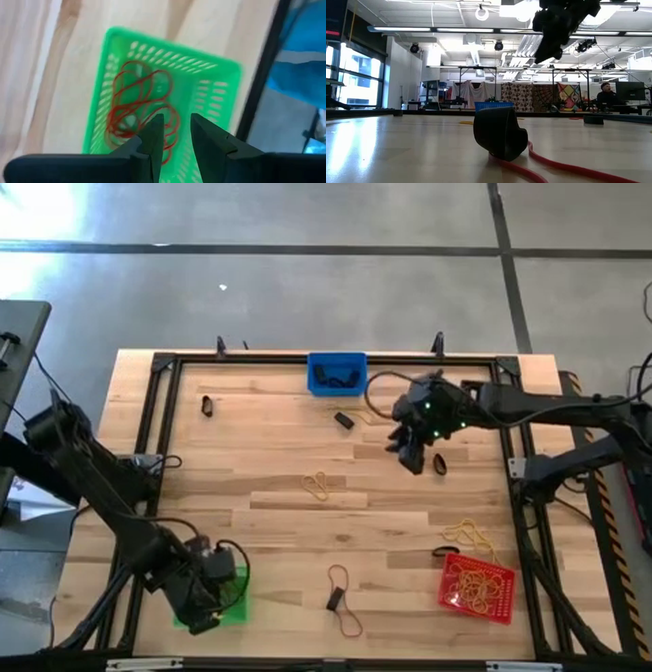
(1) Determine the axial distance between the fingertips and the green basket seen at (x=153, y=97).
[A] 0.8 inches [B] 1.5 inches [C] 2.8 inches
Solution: [C]
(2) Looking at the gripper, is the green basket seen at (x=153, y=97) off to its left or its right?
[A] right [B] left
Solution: [B]
